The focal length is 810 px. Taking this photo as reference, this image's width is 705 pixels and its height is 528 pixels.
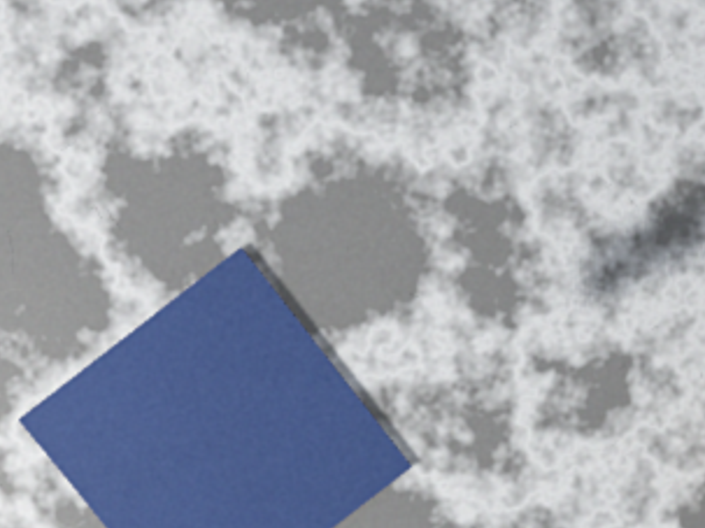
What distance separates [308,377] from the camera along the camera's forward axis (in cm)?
25.5

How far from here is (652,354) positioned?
26.1cm

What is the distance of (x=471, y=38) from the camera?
0.260m

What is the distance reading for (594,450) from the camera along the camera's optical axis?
260 millimetres

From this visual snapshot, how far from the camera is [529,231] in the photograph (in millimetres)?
260

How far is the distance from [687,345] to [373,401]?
0.339 feet

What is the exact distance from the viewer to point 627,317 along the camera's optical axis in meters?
0.260

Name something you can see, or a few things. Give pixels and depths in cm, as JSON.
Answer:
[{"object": "tile", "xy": [217, 440], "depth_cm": 25.4}]

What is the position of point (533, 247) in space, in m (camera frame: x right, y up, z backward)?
(0.058, 0.005, -0.260)

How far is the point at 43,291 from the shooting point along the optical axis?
0.255 meters

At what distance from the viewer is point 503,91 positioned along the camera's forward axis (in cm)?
26.0

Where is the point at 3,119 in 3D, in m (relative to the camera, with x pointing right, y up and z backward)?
(-0.108, 0.044, -0.256)

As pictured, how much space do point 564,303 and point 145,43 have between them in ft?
0.508
